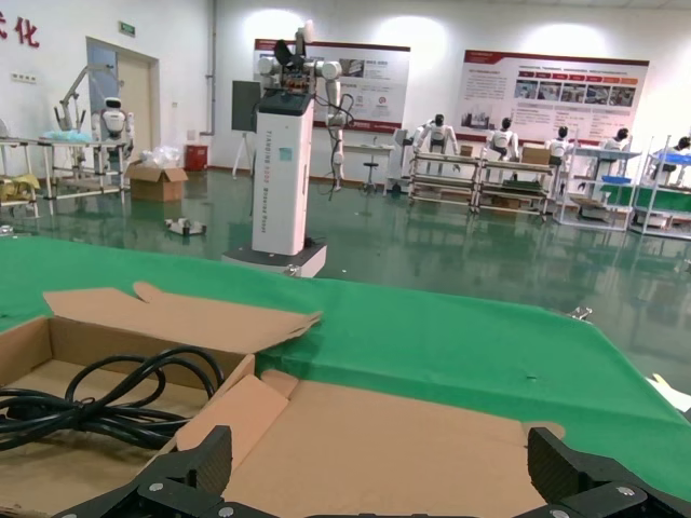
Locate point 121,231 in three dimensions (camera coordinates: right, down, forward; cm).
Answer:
(-207.7, -27.6, 385.7)

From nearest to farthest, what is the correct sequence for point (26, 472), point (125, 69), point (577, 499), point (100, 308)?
point (577, 499) → point (26, 472) → point (100, 308) → point (125, 69)

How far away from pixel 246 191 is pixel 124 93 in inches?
86.63

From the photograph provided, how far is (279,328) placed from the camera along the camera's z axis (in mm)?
576

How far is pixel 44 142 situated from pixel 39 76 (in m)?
1.297

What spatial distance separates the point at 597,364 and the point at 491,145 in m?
5.930

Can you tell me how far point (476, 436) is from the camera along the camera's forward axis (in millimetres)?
416

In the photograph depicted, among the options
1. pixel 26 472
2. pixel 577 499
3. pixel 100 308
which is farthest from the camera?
pixel 100 308

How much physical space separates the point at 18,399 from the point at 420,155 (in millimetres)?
6080

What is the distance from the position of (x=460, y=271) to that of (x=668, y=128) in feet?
15.360

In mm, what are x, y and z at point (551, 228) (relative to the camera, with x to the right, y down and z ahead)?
(2633, -432, 5454)

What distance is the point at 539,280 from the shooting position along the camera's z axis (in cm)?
357.6

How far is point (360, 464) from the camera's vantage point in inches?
13.94

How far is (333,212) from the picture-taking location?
209.59 inches

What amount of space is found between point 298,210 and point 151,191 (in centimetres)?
340.0

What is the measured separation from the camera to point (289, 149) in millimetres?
2494

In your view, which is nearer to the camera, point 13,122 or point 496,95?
point 13,122

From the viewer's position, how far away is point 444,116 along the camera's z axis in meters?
6.467

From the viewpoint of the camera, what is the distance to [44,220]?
3.910 metres

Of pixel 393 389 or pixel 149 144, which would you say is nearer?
pixel 393 389

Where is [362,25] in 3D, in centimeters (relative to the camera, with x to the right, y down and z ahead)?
(21.7, -357.7, 635.6)

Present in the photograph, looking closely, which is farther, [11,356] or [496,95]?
[496,95]

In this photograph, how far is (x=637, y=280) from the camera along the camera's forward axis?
3.812m
